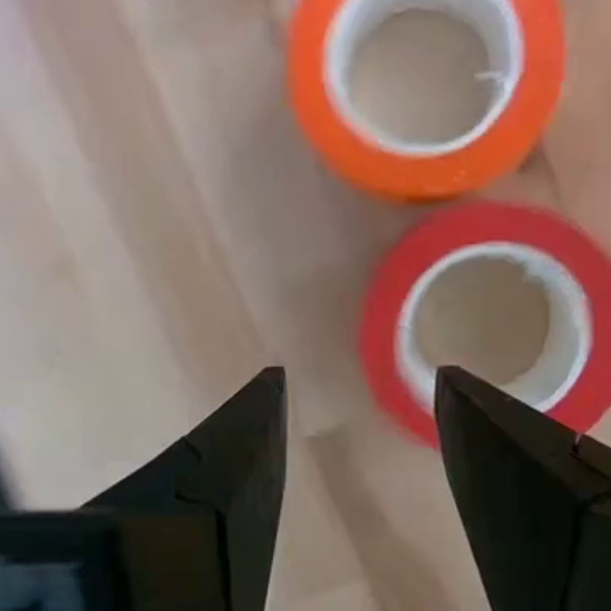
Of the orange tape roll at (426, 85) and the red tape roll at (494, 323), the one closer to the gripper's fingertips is the red tape roll.
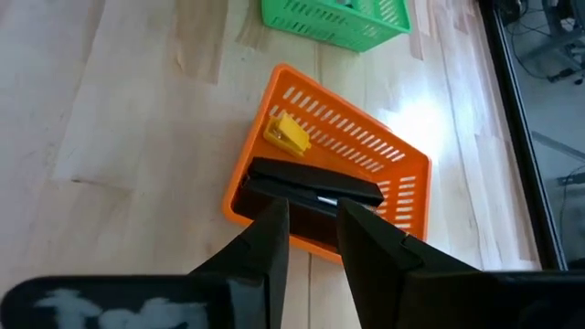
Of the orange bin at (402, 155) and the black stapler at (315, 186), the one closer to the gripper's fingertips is the black stapler.
